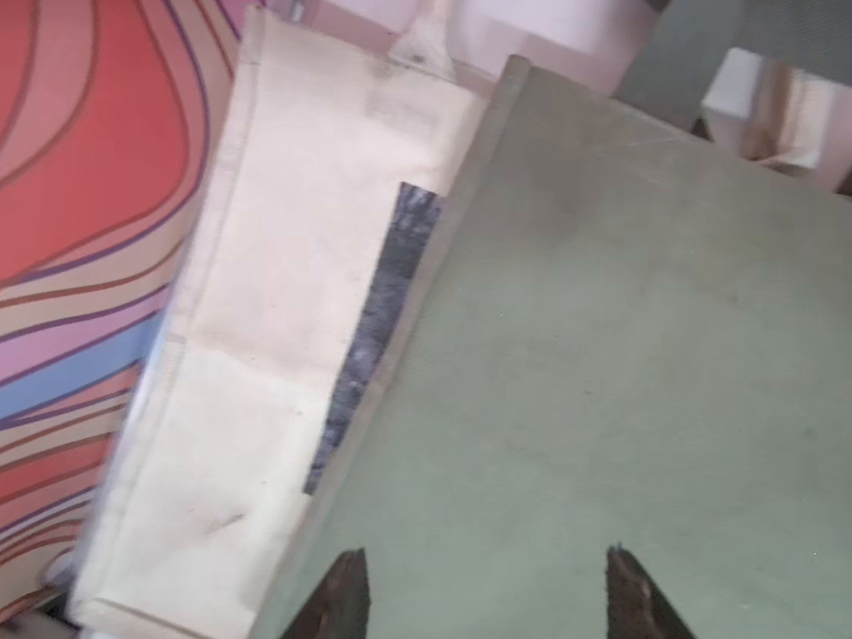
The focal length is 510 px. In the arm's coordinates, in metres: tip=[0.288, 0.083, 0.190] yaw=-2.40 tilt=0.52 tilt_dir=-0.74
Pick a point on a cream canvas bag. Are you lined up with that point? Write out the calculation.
Cream canvas bag: pixel (286, 320)
Where the gripper would land: (499, 422)
Gap right in the image ≈ -0.115 m
Gap up in the image ≈ 0.047 m
Image right, in the arm's axes = (cos(yaw), sin(yaw)) = (cos(-2.40), sin(-2.40)) = (-0.737, -0.675)
Image up, in the arm's axes = (-sin(yaw), cos(yaw)) = (0.675, -0.737)
Move = gap right * image right + gap up * image up = -0.115 * (-0.737, -0.675) + 0.047 * (0.675, -0.737) = (0.116, 0.043) m
Target = tip + move = (0.288, 0.083) + (0.116, 0.043) = (0.404, 0.126) m
Length of the move = sqrt(0.116^2 + 0.043^2) = 0.124 m
Lined up (within 0.02 m)? 0.124 >= 0.02, so no
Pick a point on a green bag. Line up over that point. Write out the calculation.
Green bag: pixel (656, 359)
Where the gripper would land: (499, 422)
Gap right in the image ≈ 0.075 m
Gap up in the image ≈ 0.029 m
Image right, in the arm's axes = (cos(yaw), sin(yaw)) = (cos(-2.40), sin(-2.40)) = (-0.737, -0.675)
Image up, in the arm's axes = (-sin(yaw), cos(yaw)) = (0.675, -0.737)
Move = gap right * image right + gap up * image up = 0.075 * (-0.737, -0.675) + 0.029 * (0.675, -0.737) = (-0.036, -0.072) m
Target = tip + move = (0.288, 0.083) + (-0.036, -0.072) = (0.252, 0.011) m
Length of the move = sqrt((-0.036)^2 + (-0.072)^2) = 0.080 m
Lined up to begin with (within 0.02 m)? 0.080 >= 0.02, so no
